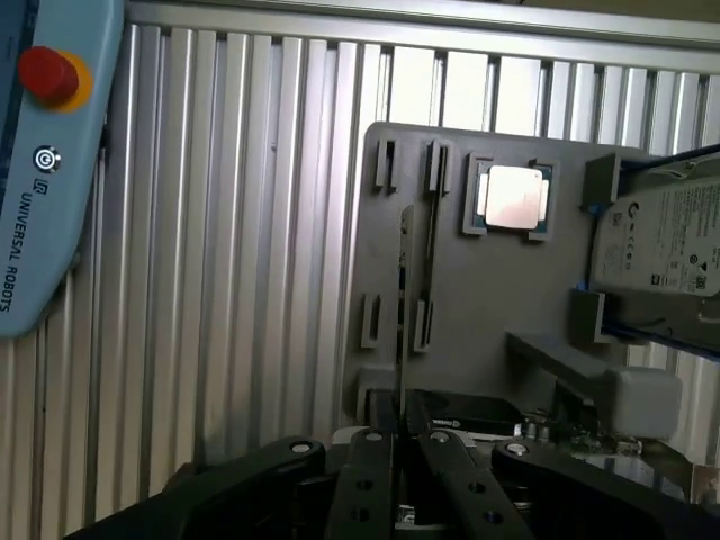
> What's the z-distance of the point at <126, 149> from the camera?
Approximately 0.320 m
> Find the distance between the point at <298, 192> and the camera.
Approximately 0.325 m
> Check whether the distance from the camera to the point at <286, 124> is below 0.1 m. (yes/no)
No
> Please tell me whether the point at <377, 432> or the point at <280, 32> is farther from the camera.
The point at <280, 32>
